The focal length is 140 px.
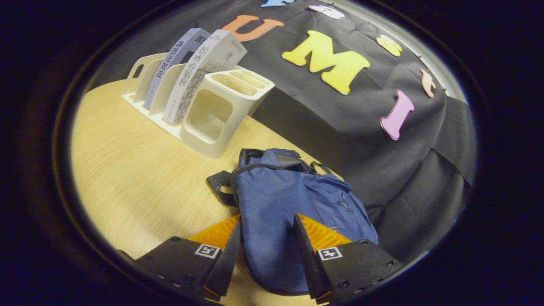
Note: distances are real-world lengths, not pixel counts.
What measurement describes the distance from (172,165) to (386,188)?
97.6cm

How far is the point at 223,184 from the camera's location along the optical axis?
214 millimetres

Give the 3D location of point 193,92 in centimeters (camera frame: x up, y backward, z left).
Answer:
(18.1, -22.8, 16.3)

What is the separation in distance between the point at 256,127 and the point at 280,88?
225mm

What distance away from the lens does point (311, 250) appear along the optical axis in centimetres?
7.7

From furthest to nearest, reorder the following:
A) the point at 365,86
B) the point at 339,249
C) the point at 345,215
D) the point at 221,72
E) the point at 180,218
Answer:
the point at 365,86, the point at 345,215, the point at 221,72, the point at 180,218, the point at 339,249

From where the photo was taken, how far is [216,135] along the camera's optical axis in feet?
0.865

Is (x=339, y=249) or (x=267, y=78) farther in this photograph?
(x=267, y=78)

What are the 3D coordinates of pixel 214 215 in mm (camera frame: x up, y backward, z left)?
(-81, -178, 78)

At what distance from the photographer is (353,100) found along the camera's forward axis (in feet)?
1.564

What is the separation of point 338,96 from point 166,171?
0.665 meters

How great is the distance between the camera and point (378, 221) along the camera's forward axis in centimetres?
62.0

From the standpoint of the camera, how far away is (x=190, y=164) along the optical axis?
21.6 centimetres

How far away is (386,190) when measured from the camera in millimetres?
614

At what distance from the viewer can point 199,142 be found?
9.45 inches

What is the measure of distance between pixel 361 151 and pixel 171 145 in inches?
29.38

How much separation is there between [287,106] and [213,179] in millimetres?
497

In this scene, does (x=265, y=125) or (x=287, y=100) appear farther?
(x=265, y=125)

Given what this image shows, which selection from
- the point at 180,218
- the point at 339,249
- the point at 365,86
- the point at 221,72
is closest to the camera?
the point at 339,249

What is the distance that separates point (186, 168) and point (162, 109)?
7.65 inches

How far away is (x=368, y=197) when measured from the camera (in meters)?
0.675

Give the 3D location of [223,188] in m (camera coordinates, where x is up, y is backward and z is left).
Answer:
(-0.042, -0.214, 0.074)

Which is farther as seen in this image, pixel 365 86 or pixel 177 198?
pixel 365 86
